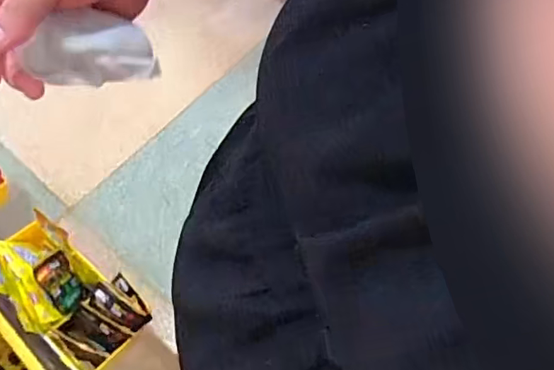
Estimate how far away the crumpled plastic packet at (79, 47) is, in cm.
33.3
